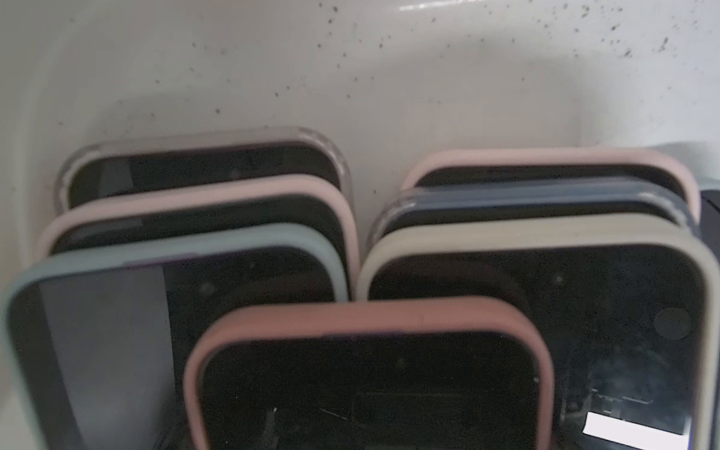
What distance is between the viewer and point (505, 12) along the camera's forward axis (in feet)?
0.354

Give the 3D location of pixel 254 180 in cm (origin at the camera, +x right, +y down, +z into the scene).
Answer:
(-2.5, -1.0, 9.7)

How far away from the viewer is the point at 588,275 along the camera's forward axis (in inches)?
3.30

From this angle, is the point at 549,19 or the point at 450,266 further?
the point at 549,19

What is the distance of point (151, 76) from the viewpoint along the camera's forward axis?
105 millimetres

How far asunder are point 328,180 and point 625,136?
91 mm

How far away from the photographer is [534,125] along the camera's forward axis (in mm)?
118

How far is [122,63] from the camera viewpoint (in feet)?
0.339

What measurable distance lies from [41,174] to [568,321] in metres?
0.136

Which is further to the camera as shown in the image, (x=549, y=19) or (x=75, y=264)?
(x=549, y=19)

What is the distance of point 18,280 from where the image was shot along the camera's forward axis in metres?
0.084

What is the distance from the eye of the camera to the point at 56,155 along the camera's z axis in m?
0.108

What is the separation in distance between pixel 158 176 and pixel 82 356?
0.133ft

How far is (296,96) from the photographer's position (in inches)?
4.33

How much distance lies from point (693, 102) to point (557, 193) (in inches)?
2.73

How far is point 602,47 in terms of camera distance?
11.3cm

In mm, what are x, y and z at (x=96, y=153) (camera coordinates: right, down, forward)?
(-68, -17, 104)

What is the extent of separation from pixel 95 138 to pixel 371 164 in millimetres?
75

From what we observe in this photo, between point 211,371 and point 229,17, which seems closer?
point 211,371

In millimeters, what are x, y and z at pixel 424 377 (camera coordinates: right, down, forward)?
(13, 28, 81)

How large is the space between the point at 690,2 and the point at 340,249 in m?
0.118
